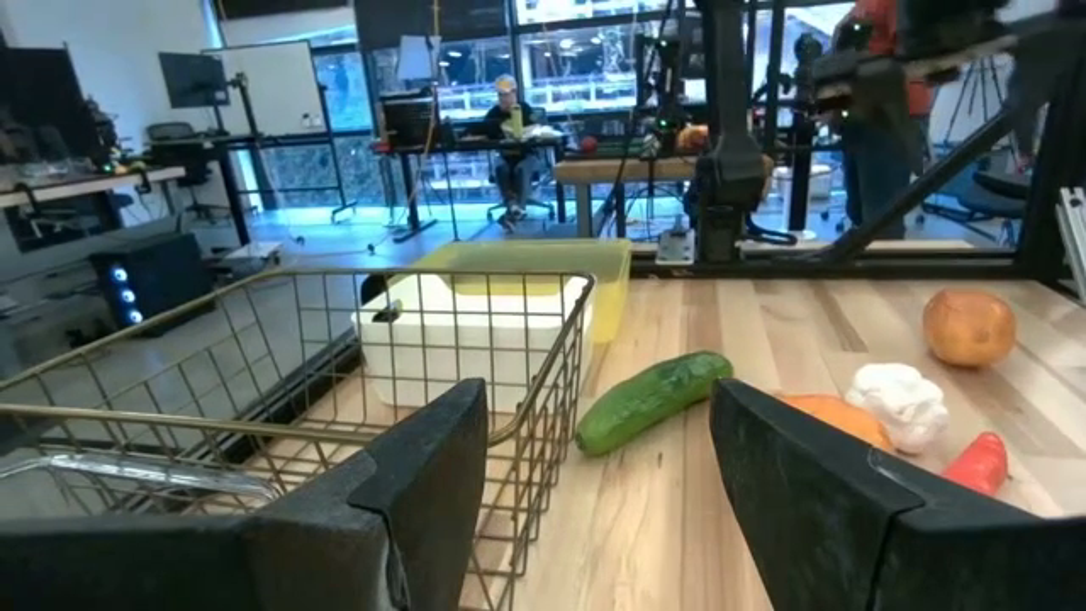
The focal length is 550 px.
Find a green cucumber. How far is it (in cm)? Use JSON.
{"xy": [669, 387], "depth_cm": 41.6}
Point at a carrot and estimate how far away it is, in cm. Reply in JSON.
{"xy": [974, 472], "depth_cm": 31.4}
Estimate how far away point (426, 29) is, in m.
4.09
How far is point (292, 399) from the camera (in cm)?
46.8
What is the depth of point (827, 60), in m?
0.40
